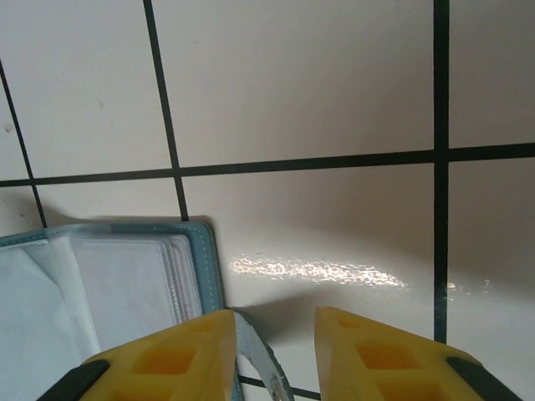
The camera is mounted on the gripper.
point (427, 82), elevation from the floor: 0 centimeters
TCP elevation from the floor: 4 centimeters
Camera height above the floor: 11 centimeters
